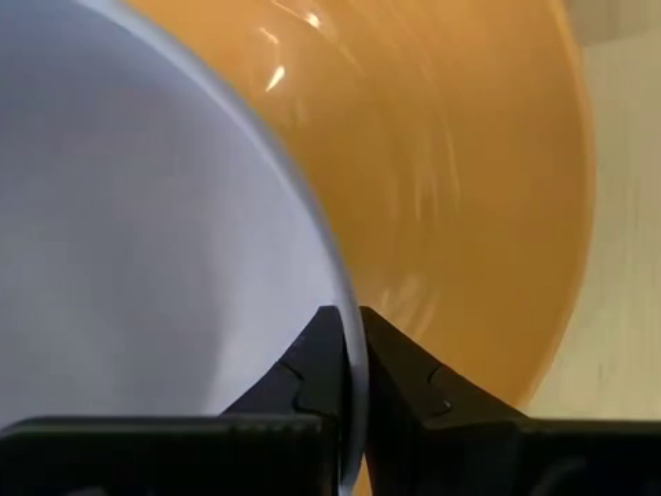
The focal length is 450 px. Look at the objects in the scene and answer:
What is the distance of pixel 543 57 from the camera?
149mm

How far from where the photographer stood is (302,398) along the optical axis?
0.204 feet

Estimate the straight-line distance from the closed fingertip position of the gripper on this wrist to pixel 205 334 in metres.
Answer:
0.04

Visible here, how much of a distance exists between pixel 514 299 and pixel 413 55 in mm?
93

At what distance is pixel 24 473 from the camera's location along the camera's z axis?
0.110 ft

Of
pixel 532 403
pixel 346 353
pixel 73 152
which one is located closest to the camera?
pixel 346 353

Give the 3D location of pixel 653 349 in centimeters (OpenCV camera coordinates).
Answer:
(11.9, 3.8, 16.8)

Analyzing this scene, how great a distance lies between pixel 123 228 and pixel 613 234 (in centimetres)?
16.1

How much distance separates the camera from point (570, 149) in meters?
0.15

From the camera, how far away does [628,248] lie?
0.528 feet

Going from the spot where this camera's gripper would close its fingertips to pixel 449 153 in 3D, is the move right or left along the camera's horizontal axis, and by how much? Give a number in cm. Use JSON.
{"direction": "right", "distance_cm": 3.5}

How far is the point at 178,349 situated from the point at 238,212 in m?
0.05

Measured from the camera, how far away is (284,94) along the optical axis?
15.5cm

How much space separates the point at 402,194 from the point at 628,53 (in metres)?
0.09

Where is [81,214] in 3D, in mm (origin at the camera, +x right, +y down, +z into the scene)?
(-65, -9, 114)

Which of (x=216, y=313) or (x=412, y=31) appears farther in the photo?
(x=412, y=31)

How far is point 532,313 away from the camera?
0.538 feet

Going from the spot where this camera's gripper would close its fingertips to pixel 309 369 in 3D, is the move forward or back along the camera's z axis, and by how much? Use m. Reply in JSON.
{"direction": "back", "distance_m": 0.039}

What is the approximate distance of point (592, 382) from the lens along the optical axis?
17.1 centimetres

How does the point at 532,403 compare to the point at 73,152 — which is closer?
the point at 73,152

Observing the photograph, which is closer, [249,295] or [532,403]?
[249,295]

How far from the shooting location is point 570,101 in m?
0.15

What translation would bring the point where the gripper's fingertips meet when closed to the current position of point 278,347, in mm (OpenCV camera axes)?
(-19, 5, 4)

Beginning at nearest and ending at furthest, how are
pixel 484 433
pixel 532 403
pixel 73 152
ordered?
pixel 484 433, pixel 73 152, pixel 532 403

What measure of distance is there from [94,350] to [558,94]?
16.6cm

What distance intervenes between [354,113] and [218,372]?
9.6cm

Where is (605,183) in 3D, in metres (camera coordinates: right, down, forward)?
(0.095, -0.022, 0.157)
